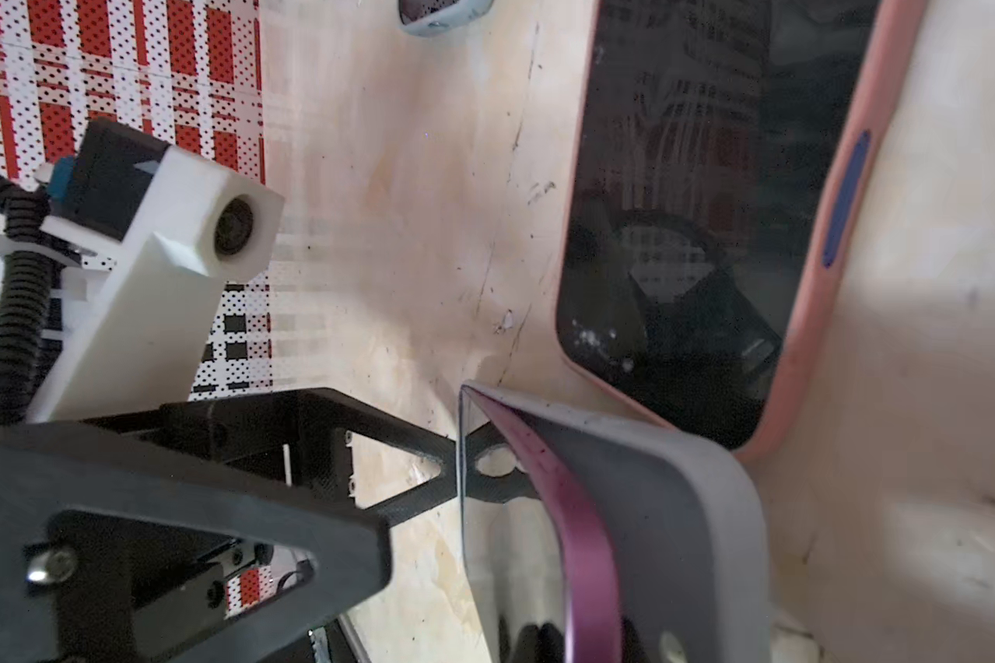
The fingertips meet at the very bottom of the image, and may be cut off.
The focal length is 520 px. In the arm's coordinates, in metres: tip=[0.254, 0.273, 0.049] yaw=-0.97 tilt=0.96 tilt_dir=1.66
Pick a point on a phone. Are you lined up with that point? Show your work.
Phone: at (763, 6)
Spot straight below the gripper: (716, 582)
Offset right in the picture ≈ 0.019 m
Offset up in the picture ≈ 0.109 m
Picture right, in the arm's axes = (cos(yaw), sin(yaw)) = (cos(-0.97), sin(-0.97)) = (0.565, -0.825)
Picture up, in the arm's axes = (-sin(yaw), cos(yaw)) = (0.825, 0.565)
Move = offset right × picture right + offset up × picture up = 0.019 × (0.565, -0.825) + 0.109 × (0.825, 0.565) = (0.101, 0.046) m
New position = tip + move = (0.254, 0.273) + (0.101, 0.046) = (0.355, 0.319) m
Distance to move = √(0.101² + 0.046²) = 0.111 m
Lined up (within 0.02 m)? 0.111 ≥ 0.02, so no
